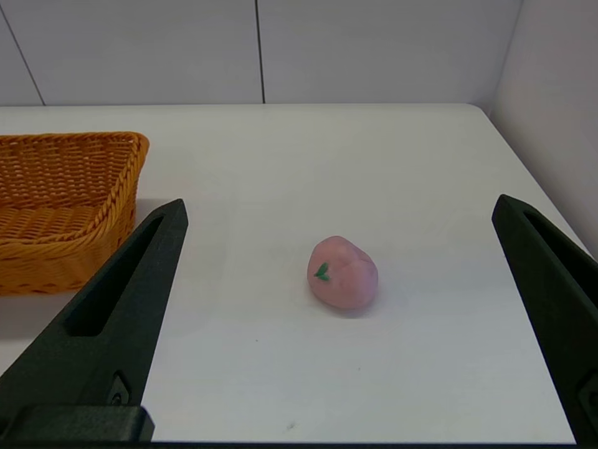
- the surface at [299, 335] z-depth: 13.2 in.
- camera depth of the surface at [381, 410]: 11.2 in.
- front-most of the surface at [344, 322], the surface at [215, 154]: The surface at [344, 322].
